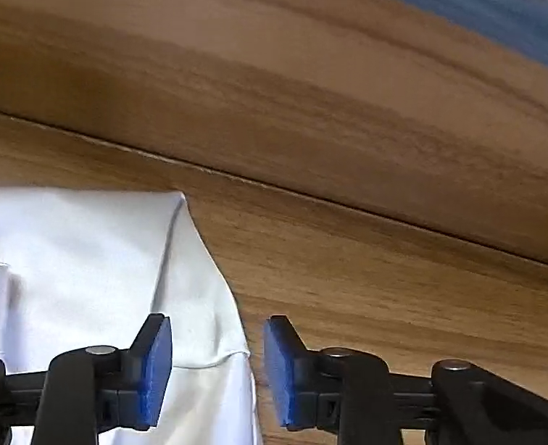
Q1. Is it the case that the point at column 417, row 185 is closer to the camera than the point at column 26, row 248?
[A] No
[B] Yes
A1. A

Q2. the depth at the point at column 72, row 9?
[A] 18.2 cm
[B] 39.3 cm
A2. A

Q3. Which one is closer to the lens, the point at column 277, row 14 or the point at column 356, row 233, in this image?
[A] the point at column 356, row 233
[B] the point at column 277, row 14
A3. B

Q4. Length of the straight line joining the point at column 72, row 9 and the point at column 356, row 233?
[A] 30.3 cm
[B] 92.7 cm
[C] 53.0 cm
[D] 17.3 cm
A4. D

